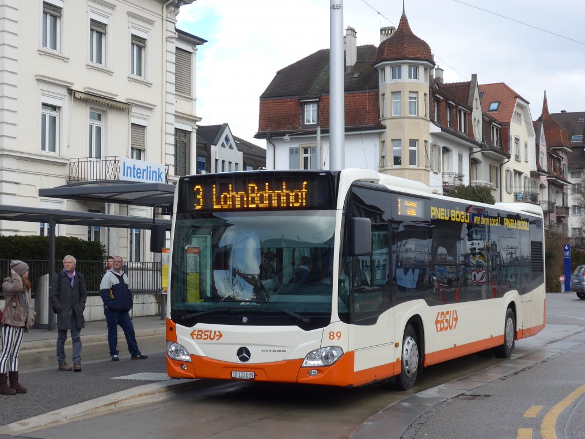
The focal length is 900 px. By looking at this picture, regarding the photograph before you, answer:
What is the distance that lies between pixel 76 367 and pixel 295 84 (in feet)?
154

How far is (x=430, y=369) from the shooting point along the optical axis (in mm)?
14893

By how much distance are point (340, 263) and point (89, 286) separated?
15.3 meters

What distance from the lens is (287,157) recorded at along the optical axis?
188 feet

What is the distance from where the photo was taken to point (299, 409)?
10.4m

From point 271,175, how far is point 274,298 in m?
1.48

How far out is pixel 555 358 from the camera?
53.4 ft

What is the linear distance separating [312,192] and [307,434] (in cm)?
284

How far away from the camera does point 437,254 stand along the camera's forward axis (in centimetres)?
1290

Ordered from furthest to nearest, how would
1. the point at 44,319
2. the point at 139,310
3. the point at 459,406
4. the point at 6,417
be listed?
the point at 139,310 > the point at 44,319 > the point at 459,406 > the point at 6,417

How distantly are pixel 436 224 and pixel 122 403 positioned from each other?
17.3 ft

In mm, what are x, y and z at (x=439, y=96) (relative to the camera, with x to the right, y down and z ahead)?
(9303, -7806, 57104)

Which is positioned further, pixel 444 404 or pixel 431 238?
pixel 431 238

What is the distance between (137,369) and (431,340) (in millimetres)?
4366

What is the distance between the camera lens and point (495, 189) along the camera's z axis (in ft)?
229

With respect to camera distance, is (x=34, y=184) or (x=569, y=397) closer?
(x=569, y=397)

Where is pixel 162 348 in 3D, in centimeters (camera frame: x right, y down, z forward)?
(-258, 256, 1781)

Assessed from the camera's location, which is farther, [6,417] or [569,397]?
[569,397]

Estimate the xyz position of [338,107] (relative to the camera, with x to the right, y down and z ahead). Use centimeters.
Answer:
(83, -204, 1632)

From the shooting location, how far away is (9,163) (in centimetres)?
2710

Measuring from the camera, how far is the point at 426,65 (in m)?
53.5

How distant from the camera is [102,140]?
31.7m

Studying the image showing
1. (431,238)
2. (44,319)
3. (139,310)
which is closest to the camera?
(431,238)
